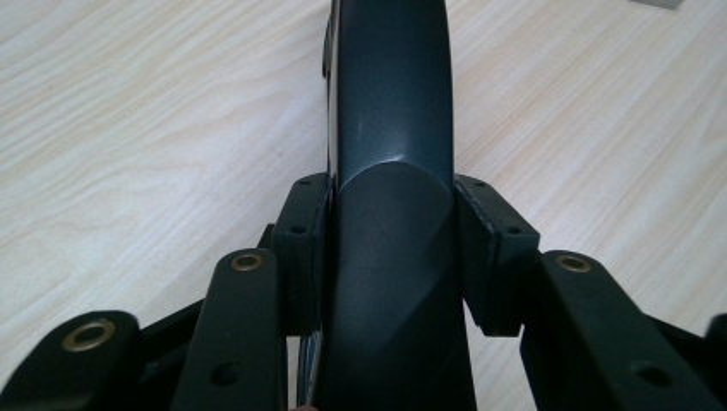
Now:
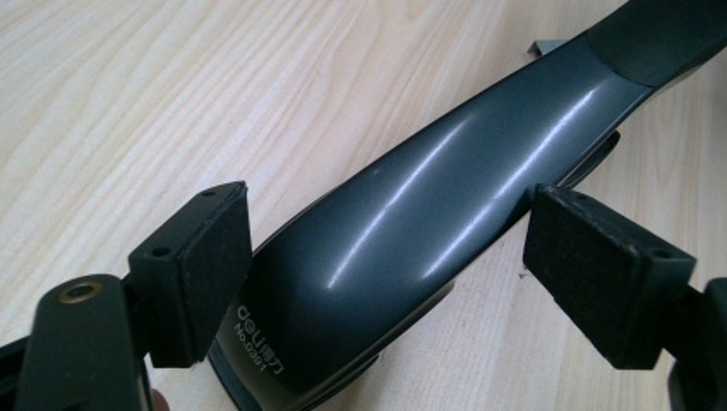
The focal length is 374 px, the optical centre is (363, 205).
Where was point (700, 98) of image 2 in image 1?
out of view
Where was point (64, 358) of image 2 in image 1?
on the gripper
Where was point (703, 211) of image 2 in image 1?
out of view
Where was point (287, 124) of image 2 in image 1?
out of view
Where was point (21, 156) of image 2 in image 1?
out of view
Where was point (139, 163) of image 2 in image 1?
out of view
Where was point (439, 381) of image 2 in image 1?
hidden
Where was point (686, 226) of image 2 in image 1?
[713, 181]
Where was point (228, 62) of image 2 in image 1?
out of view
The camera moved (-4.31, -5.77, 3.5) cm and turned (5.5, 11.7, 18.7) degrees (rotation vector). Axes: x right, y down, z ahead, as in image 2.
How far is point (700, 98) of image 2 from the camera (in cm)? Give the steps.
In image 1: out of view, so can't triangulate
Estimated depth ≈ 25.7 cm
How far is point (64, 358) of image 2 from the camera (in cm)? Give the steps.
In image 1: it moves with the camera, so can't triangulate
Estimated depth ≈ 5.3 cm
